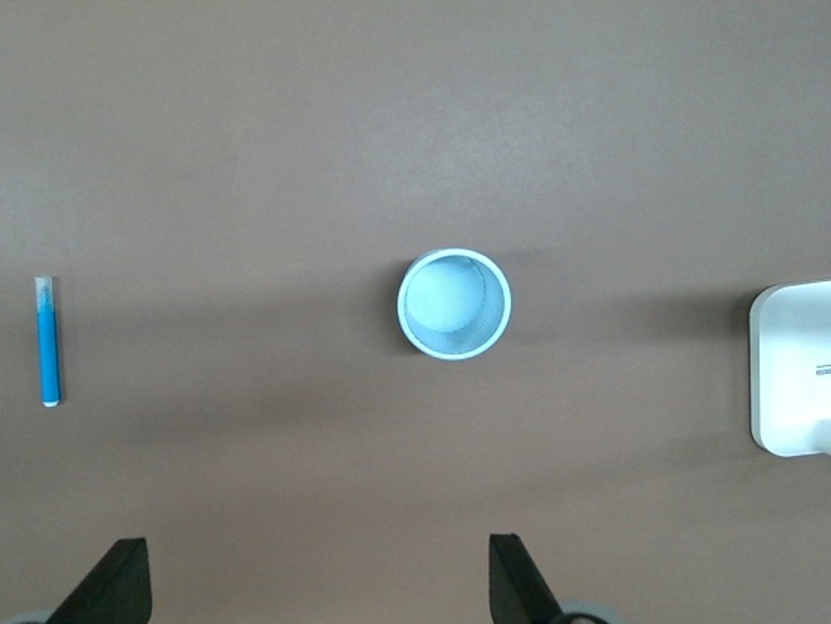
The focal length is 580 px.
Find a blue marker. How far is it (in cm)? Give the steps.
Pixel: (45, 282)
Endpoints: (43, 277), (51, 405)
Apparent span = √((51 − 43)² + (405 − 277)²) = 128 px
Real span ≈ 12.9 cm
Depth = focal length × real span / apparent span = 580 × 12.9 / 128 = 58.5 cm
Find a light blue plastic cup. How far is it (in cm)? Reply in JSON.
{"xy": [454, 300], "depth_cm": 55.1}
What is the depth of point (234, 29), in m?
0.515
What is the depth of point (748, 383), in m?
0.560
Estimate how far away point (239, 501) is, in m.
0.607
